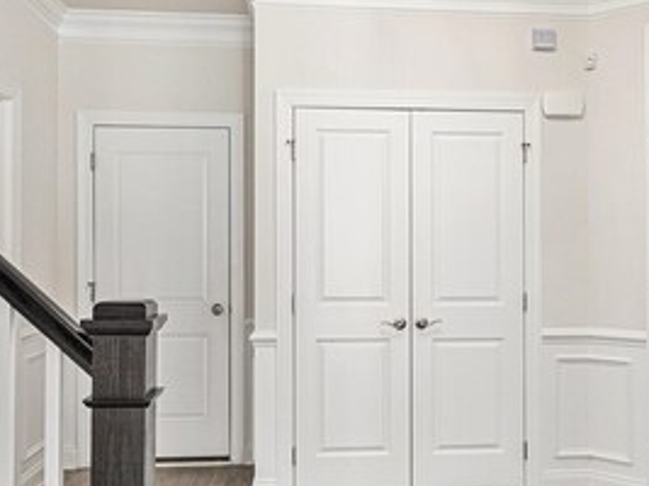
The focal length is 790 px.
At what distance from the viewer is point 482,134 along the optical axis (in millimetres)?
3971

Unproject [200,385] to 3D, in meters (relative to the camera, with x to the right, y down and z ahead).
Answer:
(-0.71, 0.82, 4.57)

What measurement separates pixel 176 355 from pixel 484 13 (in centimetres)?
251

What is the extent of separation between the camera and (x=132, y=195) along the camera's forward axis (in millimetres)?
4617

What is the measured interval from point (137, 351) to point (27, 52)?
9.85ft

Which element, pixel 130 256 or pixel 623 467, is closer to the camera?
pixel 623 467

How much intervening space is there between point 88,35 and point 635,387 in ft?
11.5

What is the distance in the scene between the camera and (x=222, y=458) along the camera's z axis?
15.0ft

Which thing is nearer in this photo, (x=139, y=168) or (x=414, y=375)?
(x=414, y=375)

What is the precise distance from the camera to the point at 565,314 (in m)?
3.96

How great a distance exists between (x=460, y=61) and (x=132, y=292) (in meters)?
2.22

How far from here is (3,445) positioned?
63.5 inches

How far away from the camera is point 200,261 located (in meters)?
4.59

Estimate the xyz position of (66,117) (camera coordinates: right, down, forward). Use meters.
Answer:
(-1.45, -0.70, 4.60)

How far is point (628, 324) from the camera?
3829 mm

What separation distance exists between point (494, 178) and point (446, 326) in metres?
0.79

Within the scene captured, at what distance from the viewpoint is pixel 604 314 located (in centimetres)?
391

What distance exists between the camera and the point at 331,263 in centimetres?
392

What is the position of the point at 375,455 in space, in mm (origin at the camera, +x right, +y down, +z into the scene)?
(259, 1065, 3902)

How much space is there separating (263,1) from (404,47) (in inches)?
28.6
